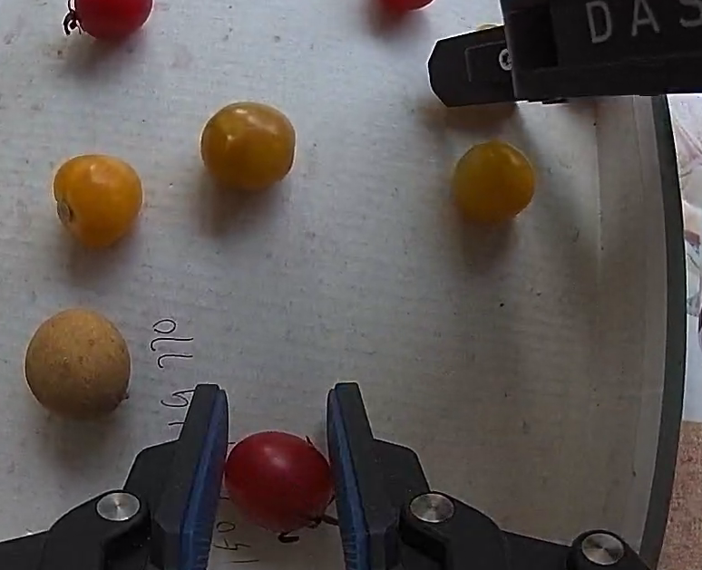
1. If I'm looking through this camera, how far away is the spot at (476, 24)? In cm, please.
16.9cm.
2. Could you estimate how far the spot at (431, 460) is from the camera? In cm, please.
13.8cm.
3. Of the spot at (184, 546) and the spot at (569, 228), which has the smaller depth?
The spot at (184, 546).
